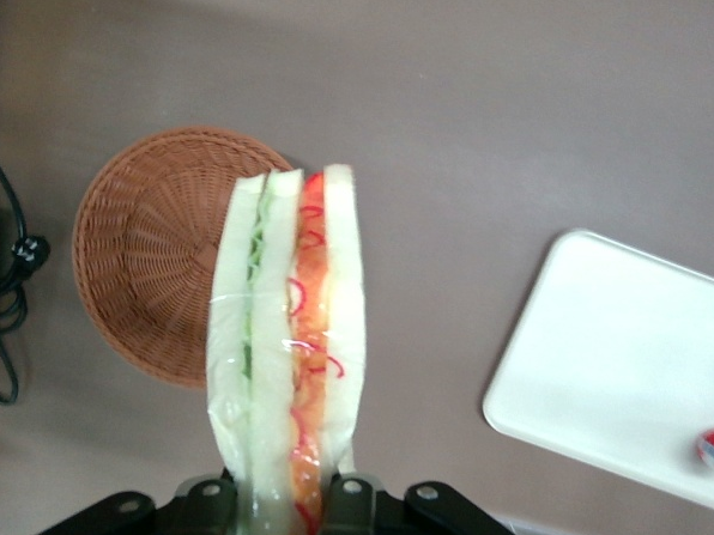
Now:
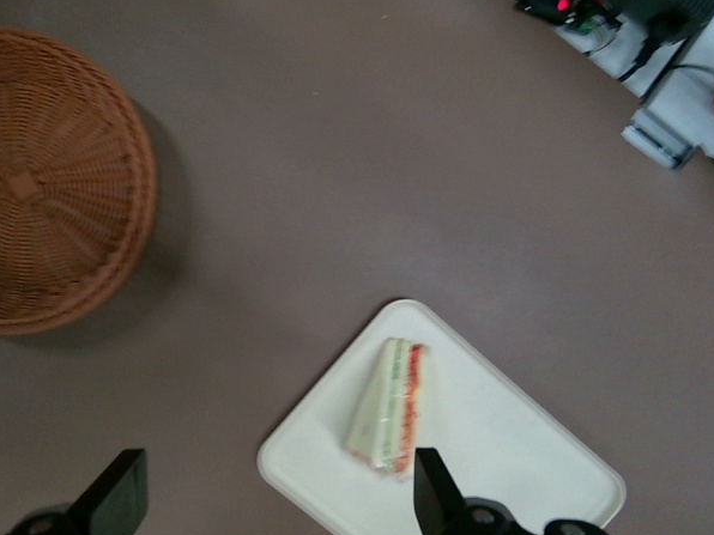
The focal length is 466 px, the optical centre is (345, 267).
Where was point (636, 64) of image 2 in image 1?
out of view
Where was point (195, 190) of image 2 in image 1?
hidden
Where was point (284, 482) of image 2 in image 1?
[513, 427]
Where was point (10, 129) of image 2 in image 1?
[181, 216]
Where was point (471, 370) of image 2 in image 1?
[653, 273]
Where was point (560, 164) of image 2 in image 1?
[684, 42]
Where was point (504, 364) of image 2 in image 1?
[685, 256]
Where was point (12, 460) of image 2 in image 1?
hidden
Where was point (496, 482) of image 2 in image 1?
[712, 367]
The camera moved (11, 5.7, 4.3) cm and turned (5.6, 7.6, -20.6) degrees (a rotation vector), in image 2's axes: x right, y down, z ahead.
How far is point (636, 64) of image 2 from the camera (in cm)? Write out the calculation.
Same point in image 1: out of view, so can't triangulate
Depth ≈ 51.8 cm
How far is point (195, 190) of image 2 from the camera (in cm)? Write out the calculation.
Same point in image 1: hidden, so can't triangulate
Depth ≈ 50.8 cm
